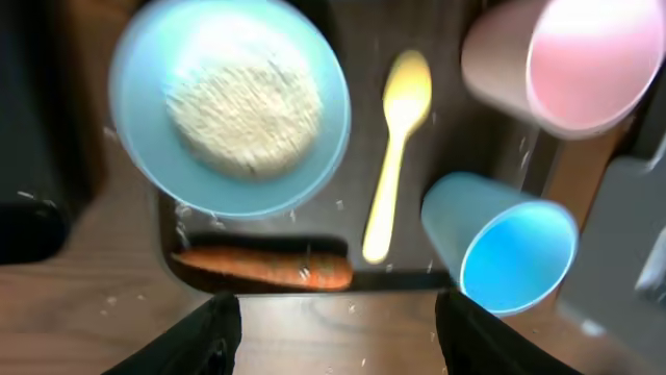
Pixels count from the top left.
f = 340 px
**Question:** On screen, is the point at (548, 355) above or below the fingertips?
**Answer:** Below

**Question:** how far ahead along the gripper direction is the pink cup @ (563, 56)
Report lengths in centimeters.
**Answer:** 15.3 centimeters

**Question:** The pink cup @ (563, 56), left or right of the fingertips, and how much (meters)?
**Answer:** Right: 0.143 meters

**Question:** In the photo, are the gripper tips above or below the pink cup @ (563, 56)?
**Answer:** Below

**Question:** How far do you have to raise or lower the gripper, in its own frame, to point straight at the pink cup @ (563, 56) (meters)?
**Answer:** Up: 0.054 meters

